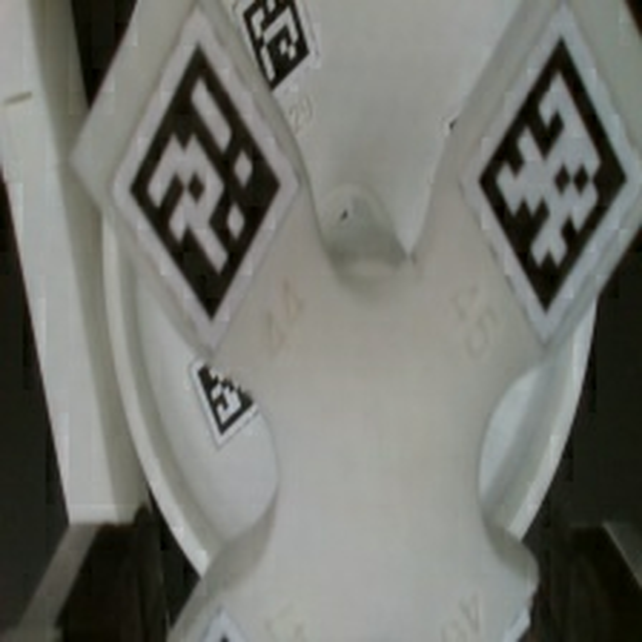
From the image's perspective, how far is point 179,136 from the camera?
82 millimetres

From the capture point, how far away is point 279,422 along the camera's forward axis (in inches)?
3.52

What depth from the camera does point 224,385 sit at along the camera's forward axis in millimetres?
208

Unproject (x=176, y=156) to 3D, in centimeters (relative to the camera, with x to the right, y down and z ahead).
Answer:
(-2.7, -1.6, 8.3)

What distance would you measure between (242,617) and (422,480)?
4.1 cm

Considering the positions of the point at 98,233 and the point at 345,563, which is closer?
the point at 345,563

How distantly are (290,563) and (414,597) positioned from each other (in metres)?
0.026

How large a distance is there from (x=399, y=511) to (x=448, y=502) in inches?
0.39

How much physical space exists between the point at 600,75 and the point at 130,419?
0.622 feet

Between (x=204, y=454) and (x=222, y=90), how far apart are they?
14.9 cm

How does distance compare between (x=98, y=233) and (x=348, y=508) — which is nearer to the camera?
(x=348, y=508)

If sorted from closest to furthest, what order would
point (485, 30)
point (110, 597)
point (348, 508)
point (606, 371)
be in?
point (110, 597) < point (348, 508) < point (485, 30) < point (606, 371)

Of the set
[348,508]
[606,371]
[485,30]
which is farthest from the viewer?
[606,371]

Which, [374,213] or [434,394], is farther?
[374,213]

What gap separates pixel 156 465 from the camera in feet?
0.679

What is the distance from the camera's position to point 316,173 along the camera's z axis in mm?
193

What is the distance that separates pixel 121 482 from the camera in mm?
201

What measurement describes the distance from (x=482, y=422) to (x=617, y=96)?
41 millimetres

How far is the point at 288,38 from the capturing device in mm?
185

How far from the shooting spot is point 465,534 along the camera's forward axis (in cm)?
9.4

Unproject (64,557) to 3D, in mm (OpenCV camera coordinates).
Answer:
(-42, 22, 73)

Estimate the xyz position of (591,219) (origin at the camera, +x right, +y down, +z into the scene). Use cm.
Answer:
(4.9, -1.0, 8.4)

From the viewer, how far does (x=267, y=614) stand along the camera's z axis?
0.095m
